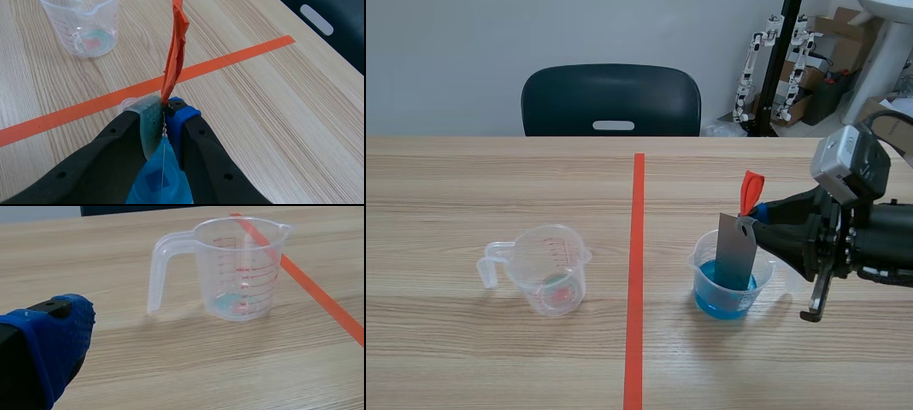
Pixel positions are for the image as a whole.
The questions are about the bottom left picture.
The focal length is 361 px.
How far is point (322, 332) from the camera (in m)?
0.356
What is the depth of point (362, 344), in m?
0.339
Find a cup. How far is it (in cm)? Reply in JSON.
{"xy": [233, 268], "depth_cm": 32.4}
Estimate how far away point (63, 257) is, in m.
0.512
